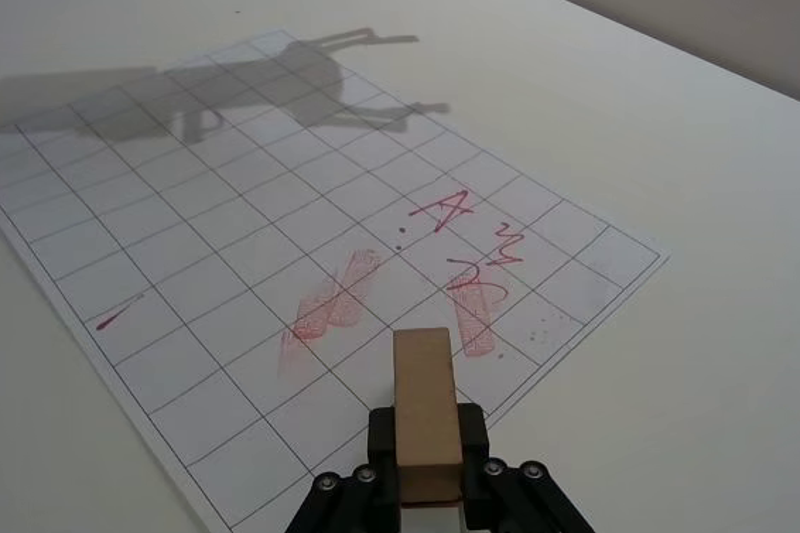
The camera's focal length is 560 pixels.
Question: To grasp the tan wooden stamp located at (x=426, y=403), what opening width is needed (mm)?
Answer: 18

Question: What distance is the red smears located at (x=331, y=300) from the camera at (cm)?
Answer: 23.6

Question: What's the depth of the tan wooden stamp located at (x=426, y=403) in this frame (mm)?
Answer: 163

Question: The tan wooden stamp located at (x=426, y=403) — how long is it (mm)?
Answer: 52

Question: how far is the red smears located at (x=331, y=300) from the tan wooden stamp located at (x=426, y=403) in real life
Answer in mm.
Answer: 87

